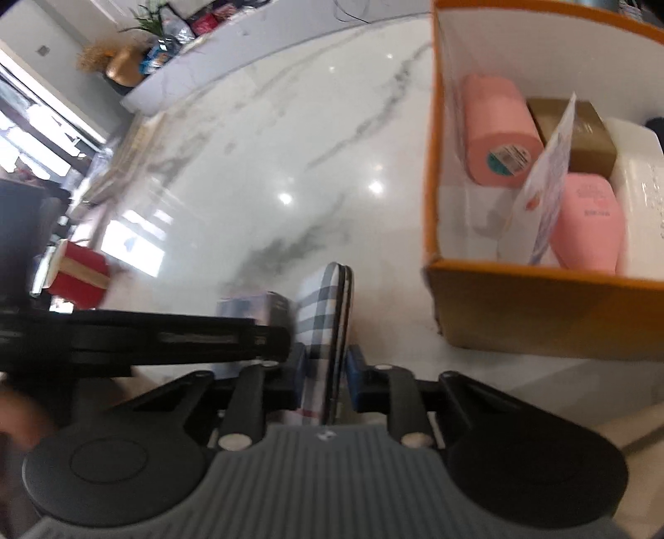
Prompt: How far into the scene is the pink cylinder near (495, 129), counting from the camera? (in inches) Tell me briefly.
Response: The pink cylinder near (495, 129) sits about 6.0 inches away.

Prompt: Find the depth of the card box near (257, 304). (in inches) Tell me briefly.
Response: Roughly 7.3 inches.

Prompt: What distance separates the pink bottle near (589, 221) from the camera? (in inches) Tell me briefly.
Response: About 4.8 inches.

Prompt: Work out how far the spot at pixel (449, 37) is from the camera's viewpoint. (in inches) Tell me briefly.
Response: Maybe 6.4 inches.

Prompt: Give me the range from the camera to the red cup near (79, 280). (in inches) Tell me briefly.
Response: Roughly 13.0 inches from the viewpoint.

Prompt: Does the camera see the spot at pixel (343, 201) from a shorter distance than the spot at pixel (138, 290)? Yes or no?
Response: Yes

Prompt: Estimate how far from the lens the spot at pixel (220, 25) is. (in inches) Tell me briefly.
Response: It's about 54.5 inches away.

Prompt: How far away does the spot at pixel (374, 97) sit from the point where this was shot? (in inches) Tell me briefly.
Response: Roughly 11.5 inches from the viewpoint.

